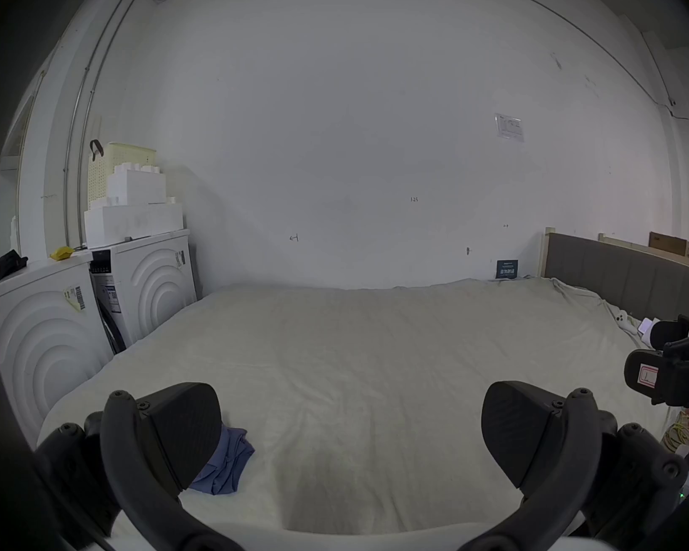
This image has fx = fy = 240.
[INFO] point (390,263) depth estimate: 1266 millimetres
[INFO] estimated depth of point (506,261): 1264 millimetres
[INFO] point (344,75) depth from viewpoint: 999 millimetres
